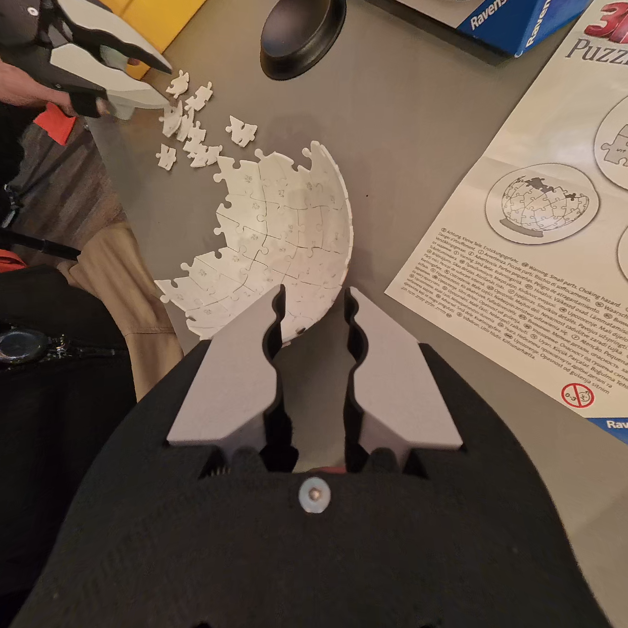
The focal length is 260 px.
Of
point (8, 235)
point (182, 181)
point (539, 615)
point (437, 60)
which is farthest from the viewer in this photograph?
point (8, 235)

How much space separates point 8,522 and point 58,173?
305.3 centimetres

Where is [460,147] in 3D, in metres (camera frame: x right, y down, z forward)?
(0.096, -0.110, 0.174)

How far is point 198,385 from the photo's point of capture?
76 millimetres

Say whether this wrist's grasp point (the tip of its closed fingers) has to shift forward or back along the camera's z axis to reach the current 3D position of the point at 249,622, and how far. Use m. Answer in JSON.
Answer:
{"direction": "back", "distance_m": 0.116}

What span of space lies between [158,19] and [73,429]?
1.540 ft

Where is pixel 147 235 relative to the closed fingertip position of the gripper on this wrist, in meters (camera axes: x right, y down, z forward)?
(-0.197, -0.079, 0.158)

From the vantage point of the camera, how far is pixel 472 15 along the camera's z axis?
15.9cm

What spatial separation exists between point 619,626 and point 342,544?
0.177 m

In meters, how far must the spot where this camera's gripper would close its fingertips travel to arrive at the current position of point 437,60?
0.192

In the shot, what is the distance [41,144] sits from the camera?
2421 mm

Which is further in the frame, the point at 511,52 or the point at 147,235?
the point at 147,235

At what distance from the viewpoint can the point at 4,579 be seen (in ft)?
0.545

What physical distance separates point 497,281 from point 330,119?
184mm

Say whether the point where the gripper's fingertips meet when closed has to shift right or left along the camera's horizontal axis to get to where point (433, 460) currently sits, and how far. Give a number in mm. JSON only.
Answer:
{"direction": "right", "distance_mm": 27}

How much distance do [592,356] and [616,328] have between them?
0.017 m

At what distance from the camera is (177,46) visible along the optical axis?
0.342m

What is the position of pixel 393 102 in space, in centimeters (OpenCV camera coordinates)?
(6.0, -16.0, 19.9)

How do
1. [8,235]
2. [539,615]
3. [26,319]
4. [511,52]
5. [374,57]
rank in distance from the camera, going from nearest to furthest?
1. [539,615]
2. [511,52]
3. [374,57]
4. [26,319]
5. [8,235]

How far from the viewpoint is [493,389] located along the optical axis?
147mm

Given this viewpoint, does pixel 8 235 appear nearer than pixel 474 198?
No

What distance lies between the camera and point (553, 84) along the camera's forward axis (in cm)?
15.5

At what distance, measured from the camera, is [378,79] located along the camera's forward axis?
0.680 feet

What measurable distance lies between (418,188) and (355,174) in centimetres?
5.1

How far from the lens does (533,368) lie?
0.141m

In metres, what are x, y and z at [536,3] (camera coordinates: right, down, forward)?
(0.113, -0.158, 0.134)

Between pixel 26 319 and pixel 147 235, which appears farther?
pixel 147 235
